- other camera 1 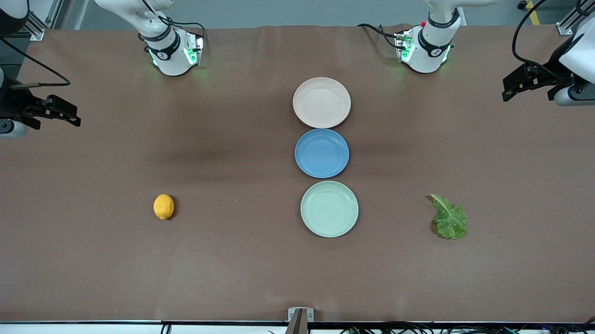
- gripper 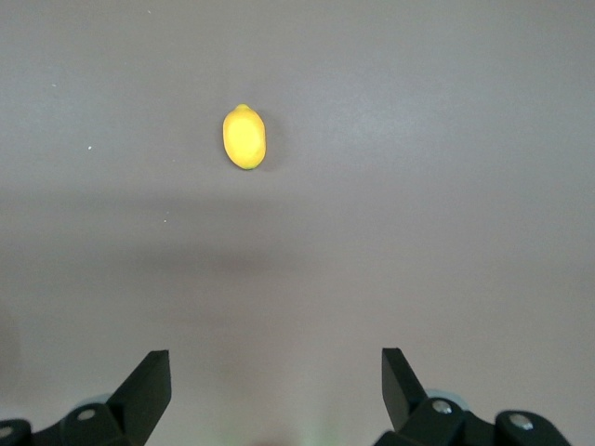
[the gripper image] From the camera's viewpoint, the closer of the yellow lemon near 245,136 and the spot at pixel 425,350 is the yellow lemon near 245,136.
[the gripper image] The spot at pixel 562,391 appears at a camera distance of 63.0cm.
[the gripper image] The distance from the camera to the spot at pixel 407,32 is 51.9cm.
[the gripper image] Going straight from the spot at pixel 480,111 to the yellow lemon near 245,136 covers 35.6cm.
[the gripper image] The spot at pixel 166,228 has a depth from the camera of 57.8cm.
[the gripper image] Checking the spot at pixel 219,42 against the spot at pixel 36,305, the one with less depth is the spot at pixel 219,42.
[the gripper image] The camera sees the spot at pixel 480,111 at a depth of 54.0cm.
